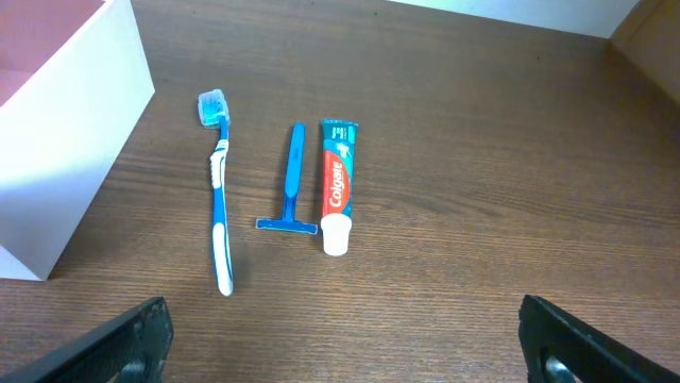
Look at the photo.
To move the toothbrush at (220, 189) onto the spot where the blue razor at (289, 181) is, which way and how far in camera left/right, up/down and forward/back? [cm]
right: 5.0 centimeters; up: 0.7 centimeters; forward: 1.1 centimeters
Across the image, toward the toothbrush at (220, 189), which way does the Colgate tube at (337, 188) need to go? Left or right?
left
Would the fingertips overshoot the Colgate tube at (337, 188) if the gripper advanced 10 centimeters? (yes/no)
no
